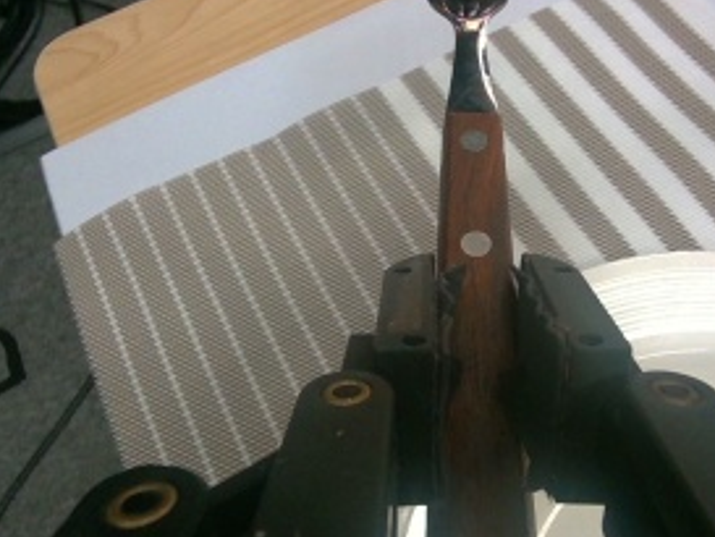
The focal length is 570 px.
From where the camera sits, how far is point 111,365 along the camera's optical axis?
8.71 inches

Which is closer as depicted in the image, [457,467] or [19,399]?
[457,467]

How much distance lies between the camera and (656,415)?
6.3 centimetres

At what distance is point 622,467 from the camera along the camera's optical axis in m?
0.067

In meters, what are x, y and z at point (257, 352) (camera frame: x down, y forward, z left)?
(0.031, 0.213, 0.036)

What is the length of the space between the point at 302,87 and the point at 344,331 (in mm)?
116

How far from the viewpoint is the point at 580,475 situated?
0.254 ft

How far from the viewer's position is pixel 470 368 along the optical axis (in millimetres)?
95

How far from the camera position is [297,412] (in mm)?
70

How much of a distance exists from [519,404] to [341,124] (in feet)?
0.599

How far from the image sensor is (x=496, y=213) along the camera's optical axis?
0.405ft

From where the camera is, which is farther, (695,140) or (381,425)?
(695,140)

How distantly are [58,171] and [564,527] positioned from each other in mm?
247

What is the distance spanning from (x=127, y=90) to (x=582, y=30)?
0.738 ft

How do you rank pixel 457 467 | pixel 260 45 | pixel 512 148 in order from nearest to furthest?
pixel 457 467 < pixel 512 148 < pixel 260 45

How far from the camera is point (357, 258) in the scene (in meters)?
0.221

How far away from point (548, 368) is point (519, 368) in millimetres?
13

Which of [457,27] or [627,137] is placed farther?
[627,137]

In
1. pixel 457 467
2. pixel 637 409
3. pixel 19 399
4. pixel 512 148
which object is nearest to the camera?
pixel 637 409

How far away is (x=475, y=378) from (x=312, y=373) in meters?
0.120

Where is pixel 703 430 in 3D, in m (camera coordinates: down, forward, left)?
(0.018, 0.060, -0.039)

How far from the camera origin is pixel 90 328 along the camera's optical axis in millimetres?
229

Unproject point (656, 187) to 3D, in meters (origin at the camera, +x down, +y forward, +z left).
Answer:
(-0.032, 0.212, -0.117)
